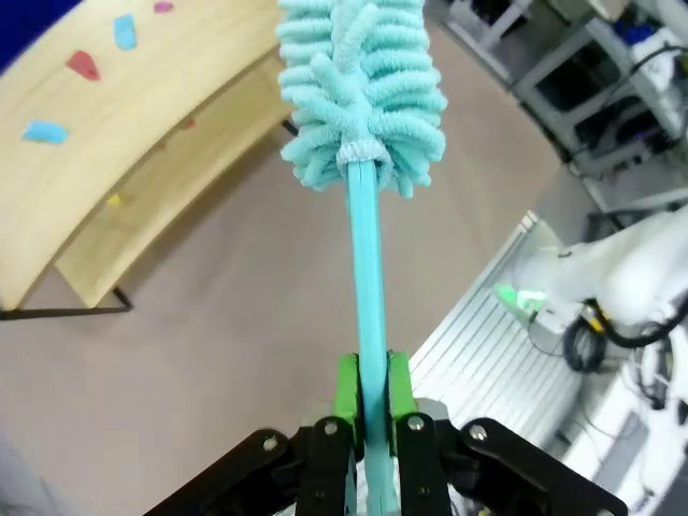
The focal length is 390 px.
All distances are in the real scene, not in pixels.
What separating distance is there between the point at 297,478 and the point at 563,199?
7.433ft

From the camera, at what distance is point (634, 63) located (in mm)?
1158

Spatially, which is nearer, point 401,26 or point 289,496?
point 289,496

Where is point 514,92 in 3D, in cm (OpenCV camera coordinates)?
(91.0, -93.4, 185.6)

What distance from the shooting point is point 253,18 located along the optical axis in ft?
0.939

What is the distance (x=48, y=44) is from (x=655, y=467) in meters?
1.608

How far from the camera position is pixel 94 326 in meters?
0.542

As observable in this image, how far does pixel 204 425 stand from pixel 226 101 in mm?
490

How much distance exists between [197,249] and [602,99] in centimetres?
181.1

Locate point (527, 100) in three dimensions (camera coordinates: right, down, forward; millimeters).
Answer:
(974, -887, 1834)

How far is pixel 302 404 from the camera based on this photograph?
1.983ft

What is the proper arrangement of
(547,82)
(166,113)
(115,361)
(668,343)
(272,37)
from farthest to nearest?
(547,82)
(668,343)
(115,361)
(272,37)
(166,113)

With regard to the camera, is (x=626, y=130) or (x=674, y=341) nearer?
(x=674, y=341)

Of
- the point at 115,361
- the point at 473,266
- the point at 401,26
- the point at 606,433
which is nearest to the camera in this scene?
the point at 401,26

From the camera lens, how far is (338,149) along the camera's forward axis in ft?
0.419

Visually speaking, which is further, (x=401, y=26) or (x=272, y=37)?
(x=272, y=37)

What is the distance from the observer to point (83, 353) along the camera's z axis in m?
0.533

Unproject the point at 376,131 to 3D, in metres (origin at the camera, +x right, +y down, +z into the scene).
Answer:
(0.010, -0.045, 0.127)

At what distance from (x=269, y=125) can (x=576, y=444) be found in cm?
94.1

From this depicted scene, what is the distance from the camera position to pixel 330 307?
0.628 m

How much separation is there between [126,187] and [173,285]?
0.659 feet

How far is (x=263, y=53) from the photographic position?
284 mm

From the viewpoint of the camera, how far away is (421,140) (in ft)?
0.431
